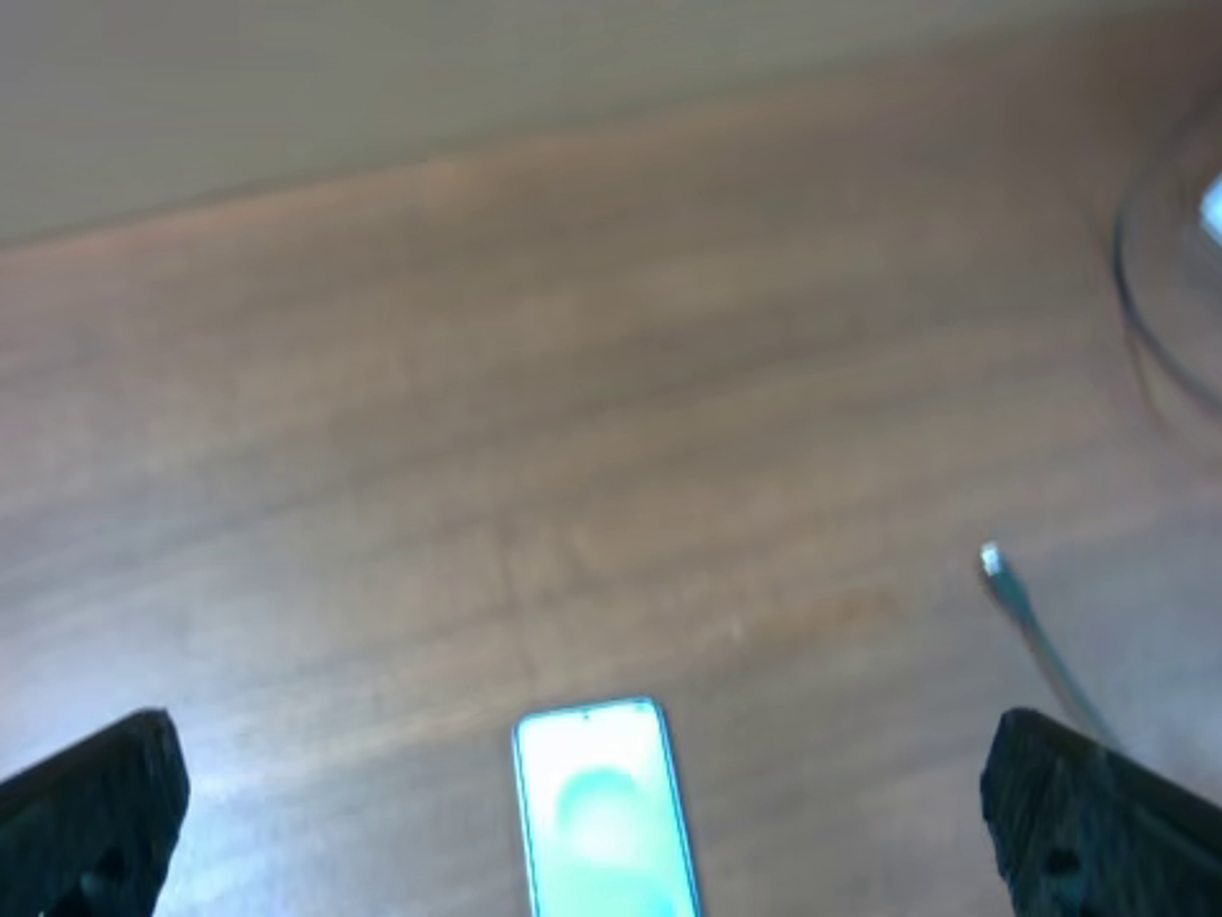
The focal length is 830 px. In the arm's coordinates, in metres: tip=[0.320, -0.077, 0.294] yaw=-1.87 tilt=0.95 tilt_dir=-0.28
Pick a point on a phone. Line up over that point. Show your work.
Phone: at (599, 793)
Going straight down, the gripper lands at: (600, 859)
Offset right in the picture ≈ -0.001 m
Offset up in the picture ≈ 0.028 m
Picture right, in the arm's axes = (cos(yaw), sin(yaw)) = (cos(-1.87), sin(-1.87)) = (-0.295, -0.956)
Picture up, in the arm's axes = (-sin(yaw), cos(yaw)) = (0.956, -0.295)
Move = offset right × picture right + offset up × picture up = -0.001 × (-0.295, -0.956) + 0.028 × (0.956, -0.295) = (0.027, -0.007) m
Goal = tip + move = (0.320, -0.077) + (0.027, -0.007) = (0.347, -0.084) m
Length of the move = √(0.027² + (-0.007)²) = 0.028 m
Already lined up (within 0.02 m)? 0.028 ≥ 0.02, so no
